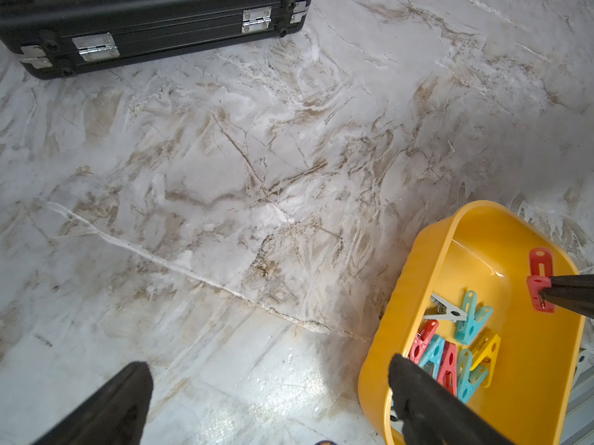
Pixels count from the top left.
(1) What's the distance from my viewpoint to the spot at pixel 363,322?
Solution: 27.6cm
(2) What's the distance from my viewpoint to the spot at pixel 316,56?
Solution: 32.1cm
(3) What's the distance from my viewpoint to the spot at pixel 313,353?
Solution: 25.4cm
(4) What's the distance from my viewpoint to the spot at pixel 177,15?
Solution: 22.3cm
(5) What's the distance from my viewpoint to the spot at pixel 6,156?
Solution: 20.7cm
